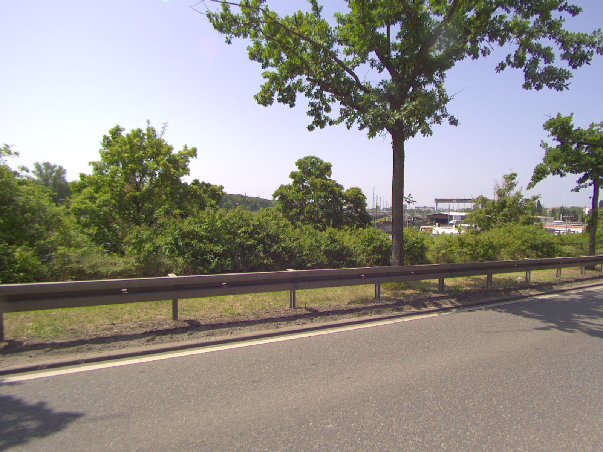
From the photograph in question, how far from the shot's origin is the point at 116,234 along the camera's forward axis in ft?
32.1

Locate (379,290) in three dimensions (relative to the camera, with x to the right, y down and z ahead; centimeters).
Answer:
(169, 134, 808)

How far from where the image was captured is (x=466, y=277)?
10568mm

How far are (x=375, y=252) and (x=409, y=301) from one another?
5.55 metres

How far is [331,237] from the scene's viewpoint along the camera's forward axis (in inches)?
467

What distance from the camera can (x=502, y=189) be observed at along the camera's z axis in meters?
24.3

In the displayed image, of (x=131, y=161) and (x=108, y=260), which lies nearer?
(x=108, y=260)

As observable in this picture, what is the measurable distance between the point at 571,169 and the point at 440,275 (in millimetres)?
11164

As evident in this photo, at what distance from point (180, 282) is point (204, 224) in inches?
184

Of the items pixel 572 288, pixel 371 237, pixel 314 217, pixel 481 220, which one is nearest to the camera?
pixel 572 288

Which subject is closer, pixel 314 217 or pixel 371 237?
pixel 371 237

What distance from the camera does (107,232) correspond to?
10.1 m

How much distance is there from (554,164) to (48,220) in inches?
690

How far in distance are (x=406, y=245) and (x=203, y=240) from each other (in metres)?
7.30

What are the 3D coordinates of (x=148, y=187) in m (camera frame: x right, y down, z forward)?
(-4.88, -1.20, 11.81)

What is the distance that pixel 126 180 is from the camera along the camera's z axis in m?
11.7

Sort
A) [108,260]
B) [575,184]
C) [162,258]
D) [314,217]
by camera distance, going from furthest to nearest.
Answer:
1. [314,217]
2. [575,184]
3. [162,258]
4. [108,260]

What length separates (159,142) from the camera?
11.3 metres

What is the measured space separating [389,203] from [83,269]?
6870 millimetres

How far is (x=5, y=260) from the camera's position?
7.38 metres

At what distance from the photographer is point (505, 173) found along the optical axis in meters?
24.2

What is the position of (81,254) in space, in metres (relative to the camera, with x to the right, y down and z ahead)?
(-4.85, 0.60, 8.15)

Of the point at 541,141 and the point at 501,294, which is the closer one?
the point at 501,294
